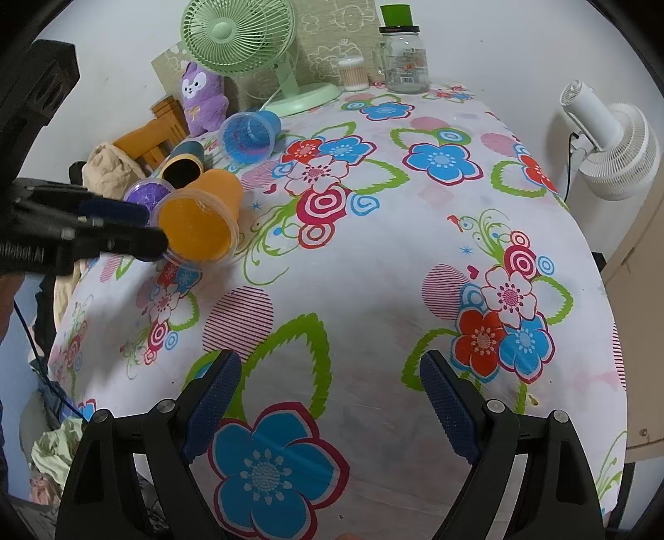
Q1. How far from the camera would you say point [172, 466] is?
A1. 4.3 centimeters.

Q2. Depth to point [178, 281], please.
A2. 21.1 centimeters.

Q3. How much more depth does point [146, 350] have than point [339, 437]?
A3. 6.1 centimeters.

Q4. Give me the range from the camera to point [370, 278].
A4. 16.2 centimeters.

